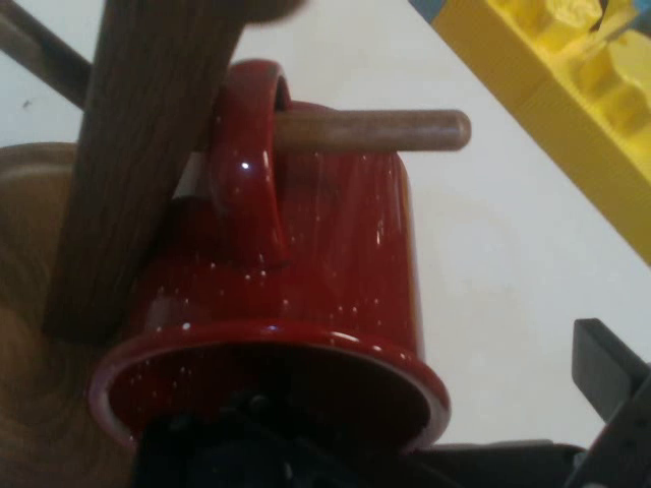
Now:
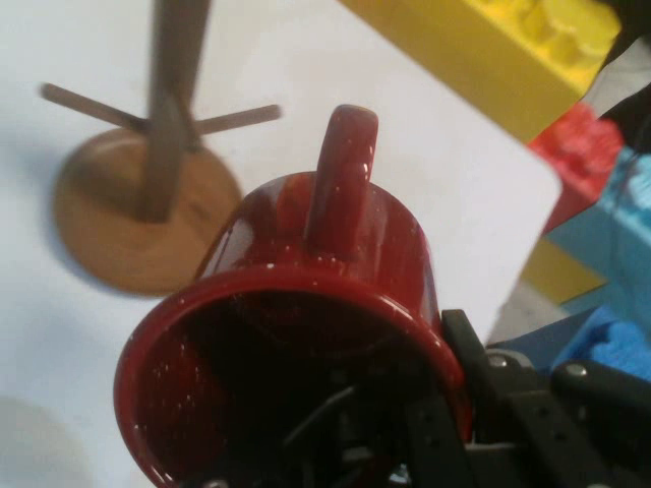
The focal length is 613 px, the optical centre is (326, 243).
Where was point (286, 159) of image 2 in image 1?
hidden
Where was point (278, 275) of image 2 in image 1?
moved
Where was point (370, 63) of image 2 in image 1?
[471, 158]
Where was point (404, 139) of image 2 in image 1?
[510, 282]
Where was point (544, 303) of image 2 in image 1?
out of view
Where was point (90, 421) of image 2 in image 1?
out of view
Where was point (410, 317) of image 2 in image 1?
moved
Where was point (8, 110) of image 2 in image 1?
out of view
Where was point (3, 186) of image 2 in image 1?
out of view
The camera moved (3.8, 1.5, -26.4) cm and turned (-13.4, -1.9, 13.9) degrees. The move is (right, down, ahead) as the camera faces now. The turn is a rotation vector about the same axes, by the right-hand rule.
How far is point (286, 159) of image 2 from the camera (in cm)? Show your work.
In image 1: hidden, so can't triangulate
Depth by eye ≈ 58.4 cm
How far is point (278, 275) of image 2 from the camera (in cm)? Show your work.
In image 1: it moved, so can't triangulate
Depth by eye ≈ 13.1 cm
